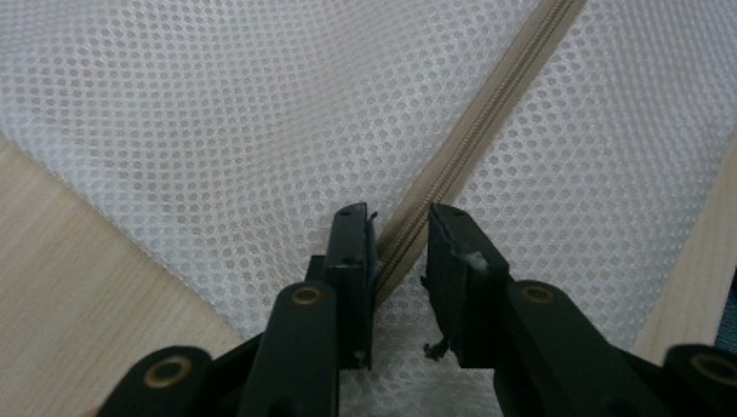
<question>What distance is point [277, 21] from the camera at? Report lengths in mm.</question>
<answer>159 mm or so.</answer>
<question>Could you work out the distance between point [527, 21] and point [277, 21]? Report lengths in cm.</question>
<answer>approx 10.1 cm</answer>
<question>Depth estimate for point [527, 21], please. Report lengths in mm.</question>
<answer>The camera is 143 mm from point [527, 21].</answer>
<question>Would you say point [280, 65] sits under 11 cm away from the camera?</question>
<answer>Nope.</answer>
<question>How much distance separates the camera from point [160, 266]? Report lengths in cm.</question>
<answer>Looks like 13.6 cm.</answer>
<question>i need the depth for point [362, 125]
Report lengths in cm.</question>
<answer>Around 12.5 cm.</answer>
